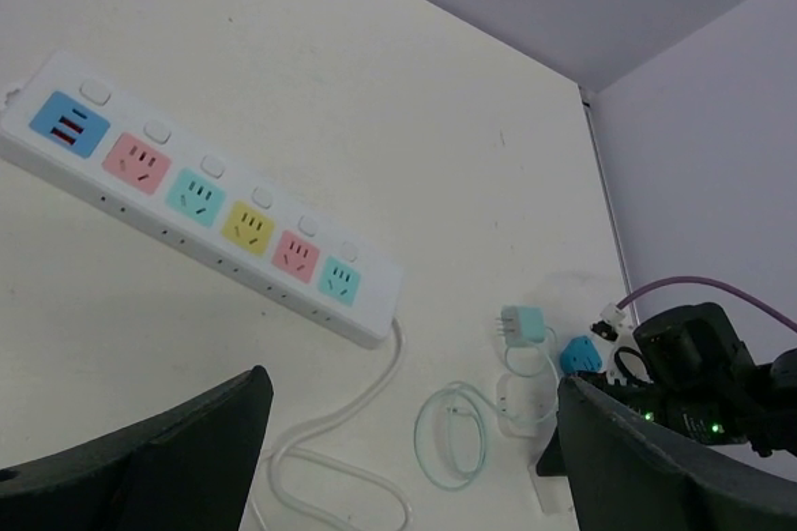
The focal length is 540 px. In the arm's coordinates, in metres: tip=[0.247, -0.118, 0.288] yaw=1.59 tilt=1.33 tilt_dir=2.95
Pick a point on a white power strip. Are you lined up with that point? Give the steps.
White power strip: at (72, 128)
Where the gripper would land, going straight down: (145, 463)
Gap right in the image ≈ -0.090 m
Gap up in the image ≈ 0.195 m
Image right, in the arm's axes = (cos(yaw), sin(yaw)) = (cos(1.59), sin(1.59)) = (-0.019, 1.000)
Image up, in the arm's axes = (-sin(yaw), cos(yaw)) = (-1.000, -0.019)
Move = gap right × image right + gap up × image up = -0.090 × (-0.019, 1.000) + 0.195 × (-1.000, -0.019) = (-0.193, -0.094) m
Target = tip + move = (0.247, -0.118) + (-0.193, -0.094) = (0.054, -0.212) m
Length of the move = √((-0.193)² + (-0.094)²) = 0.215 m
Lined up (within 0.02 m)? 0.215 ≥ 0.02, so no
